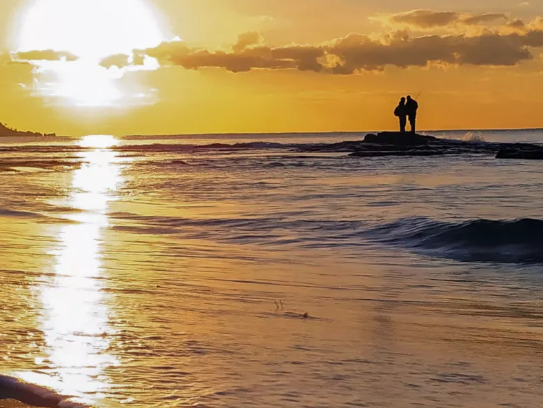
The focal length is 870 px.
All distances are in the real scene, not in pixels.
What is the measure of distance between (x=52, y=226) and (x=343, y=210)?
18.0 ft

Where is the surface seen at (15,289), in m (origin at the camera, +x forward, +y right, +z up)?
(7.94, -2.32, -0.77)

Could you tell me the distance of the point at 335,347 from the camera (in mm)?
5816

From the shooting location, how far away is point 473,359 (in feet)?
18.2

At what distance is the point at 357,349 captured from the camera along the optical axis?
579cm

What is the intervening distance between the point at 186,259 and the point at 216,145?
5931 cm

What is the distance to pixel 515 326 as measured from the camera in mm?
6775

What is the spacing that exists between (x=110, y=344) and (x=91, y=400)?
140 cm

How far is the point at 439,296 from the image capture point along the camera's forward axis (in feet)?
27.1

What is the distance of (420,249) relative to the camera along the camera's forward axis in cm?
1207

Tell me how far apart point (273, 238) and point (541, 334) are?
7.05 meters

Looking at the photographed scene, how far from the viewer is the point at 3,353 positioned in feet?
17.7

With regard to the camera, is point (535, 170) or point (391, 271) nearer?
point (391, 271)

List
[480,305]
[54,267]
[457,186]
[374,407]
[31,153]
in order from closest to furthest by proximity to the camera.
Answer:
[374,407]
[480,305]
[54,267]
[457,186]
[31,153]

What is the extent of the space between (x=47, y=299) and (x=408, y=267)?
14.8ft

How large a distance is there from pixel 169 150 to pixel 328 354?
57.2 metres

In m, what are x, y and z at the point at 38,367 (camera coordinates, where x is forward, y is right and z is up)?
(5.10, -1.35, -0.94)

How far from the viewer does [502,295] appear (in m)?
8.43

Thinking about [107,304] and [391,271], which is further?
[391,271]

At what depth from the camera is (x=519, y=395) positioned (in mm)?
4675

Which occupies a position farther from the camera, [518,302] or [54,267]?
[54,267]

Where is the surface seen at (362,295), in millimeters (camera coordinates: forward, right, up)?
(8202, 846, -842)

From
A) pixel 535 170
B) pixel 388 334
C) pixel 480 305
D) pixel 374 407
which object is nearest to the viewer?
pixel 374 407
